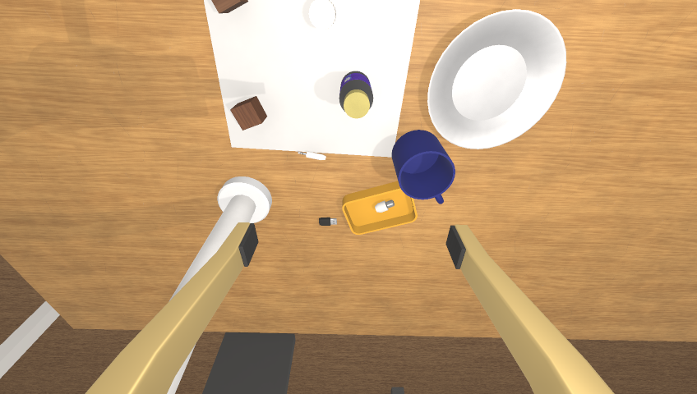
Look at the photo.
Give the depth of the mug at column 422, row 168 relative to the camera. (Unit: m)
That's 0.46 metres.
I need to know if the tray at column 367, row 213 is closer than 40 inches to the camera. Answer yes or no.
Yes.
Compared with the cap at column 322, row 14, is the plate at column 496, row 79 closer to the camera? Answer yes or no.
No.
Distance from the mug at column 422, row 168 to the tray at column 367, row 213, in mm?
Approximately 132 millimetres.
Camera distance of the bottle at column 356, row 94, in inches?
About 12 inches from the camera.
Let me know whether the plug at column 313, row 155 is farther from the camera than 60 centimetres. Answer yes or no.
No.
